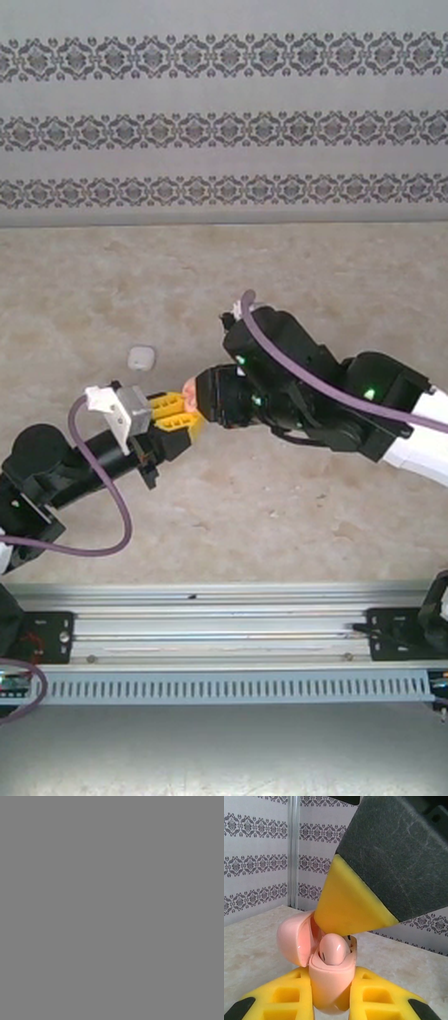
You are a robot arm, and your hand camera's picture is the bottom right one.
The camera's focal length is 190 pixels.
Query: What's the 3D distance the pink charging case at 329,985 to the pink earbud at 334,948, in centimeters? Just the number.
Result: 1.5
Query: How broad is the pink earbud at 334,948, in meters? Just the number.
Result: 0.014
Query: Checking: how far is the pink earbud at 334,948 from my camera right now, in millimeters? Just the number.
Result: 81
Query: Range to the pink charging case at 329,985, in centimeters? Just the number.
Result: 7.9
